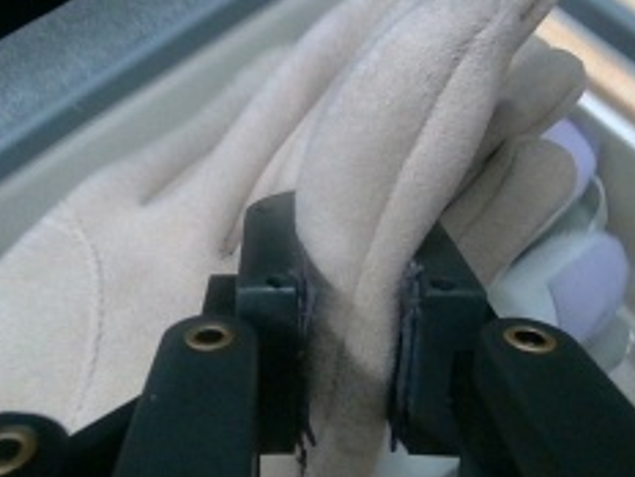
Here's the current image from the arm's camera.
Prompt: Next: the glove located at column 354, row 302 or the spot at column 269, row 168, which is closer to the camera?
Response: the glove located at column 354, row 302

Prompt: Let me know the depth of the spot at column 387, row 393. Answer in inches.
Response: about 3.6 inches

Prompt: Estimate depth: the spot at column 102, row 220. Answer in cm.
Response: about 18.2 centimeters

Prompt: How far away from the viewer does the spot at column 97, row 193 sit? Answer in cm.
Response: about 18.2 centimeters

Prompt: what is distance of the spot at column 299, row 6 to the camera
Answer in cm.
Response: about 19.2 centimeters

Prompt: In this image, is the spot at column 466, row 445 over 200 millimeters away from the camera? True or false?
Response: false

